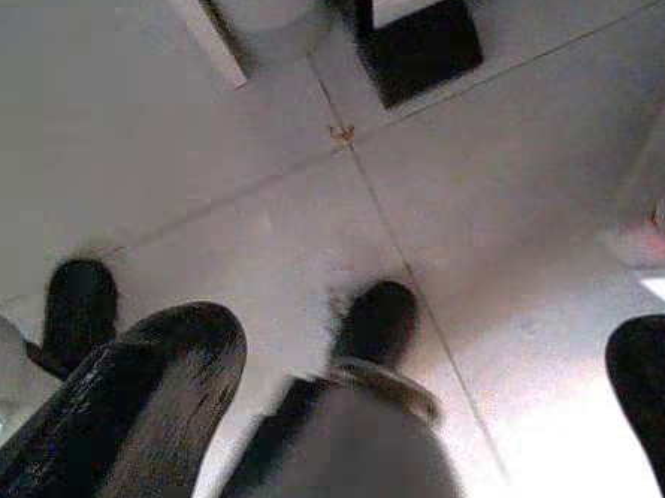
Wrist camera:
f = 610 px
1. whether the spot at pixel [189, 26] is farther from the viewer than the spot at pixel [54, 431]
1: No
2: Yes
2
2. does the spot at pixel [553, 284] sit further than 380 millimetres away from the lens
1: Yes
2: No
1
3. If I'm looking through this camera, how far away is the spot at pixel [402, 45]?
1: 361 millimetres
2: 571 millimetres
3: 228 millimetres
2
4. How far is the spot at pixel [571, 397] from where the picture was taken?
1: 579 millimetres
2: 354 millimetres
1
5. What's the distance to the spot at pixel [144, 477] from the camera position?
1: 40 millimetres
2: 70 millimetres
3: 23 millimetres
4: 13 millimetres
2
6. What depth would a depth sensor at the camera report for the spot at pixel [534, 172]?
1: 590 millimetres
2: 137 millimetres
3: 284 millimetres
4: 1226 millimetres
1
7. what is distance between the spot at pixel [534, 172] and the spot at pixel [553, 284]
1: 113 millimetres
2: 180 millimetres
1
